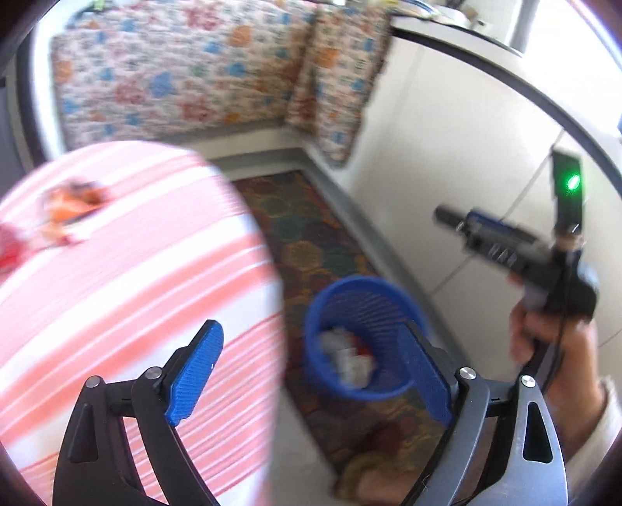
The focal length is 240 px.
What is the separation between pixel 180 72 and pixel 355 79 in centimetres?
57.9

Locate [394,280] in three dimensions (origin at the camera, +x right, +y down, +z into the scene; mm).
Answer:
(299, 80, 797)

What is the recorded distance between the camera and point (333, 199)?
1.014 meters

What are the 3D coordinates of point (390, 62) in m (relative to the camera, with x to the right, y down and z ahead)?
(0.244, -0.582, 0.505)

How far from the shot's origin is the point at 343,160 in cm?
84.1

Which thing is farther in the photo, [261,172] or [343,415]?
[261,172]

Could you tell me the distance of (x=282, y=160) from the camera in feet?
3.416

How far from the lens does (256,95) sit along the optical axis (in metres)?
0.749

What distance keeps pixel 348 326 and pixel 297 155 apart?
2.678 ft

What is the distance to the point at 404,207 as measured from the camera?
2.267ft

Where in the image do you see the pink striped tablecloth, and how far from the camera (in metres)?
[128, 296], 0.169 metres

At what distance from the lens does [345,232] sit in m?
0.898

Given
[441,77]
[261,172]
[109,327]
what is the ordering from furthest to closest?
1. [261,172]
2. [441,77]
3. [109,327]

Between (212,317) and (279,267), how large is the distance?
578mm

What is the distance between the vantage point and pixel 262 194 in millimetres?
955

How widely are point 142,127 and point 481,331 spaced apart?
122.1 centimetres

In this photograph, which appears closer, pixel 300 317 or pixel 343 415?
pixel 343 415

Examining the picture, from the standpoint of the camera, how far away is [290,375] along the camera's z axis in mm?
554
